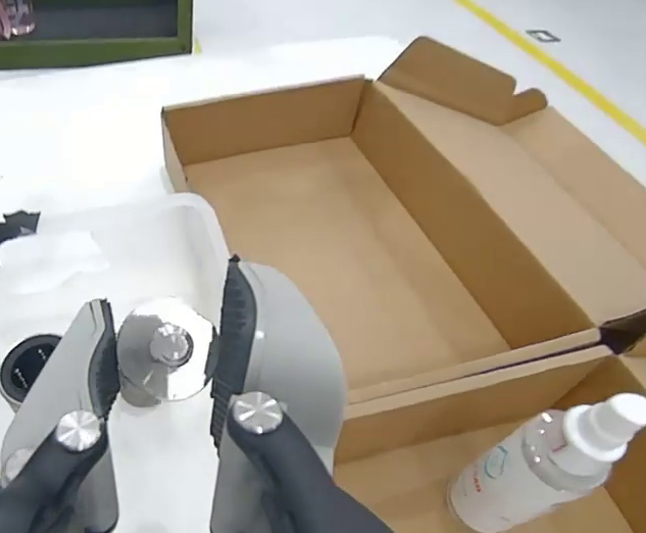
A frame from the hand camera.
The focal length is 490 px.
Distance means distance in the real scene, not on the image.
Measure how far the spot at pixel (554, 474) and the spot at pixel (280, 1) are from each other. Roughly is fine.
It comes to 96 in.

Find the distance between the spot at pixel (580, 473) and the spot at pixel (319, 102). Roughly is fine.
Just about 15 in.

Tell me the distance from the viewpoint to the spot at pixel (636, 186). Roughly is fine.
Roughly 22 in.

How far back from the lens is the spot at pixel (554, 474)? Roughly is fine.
Around 9 in.

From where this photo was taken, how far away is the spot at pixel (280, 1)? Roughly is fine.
The camera is 90 in from the spot at pixel (280, 1).

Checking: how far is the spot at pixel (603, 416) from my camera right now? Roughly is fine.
9 in from the camera.

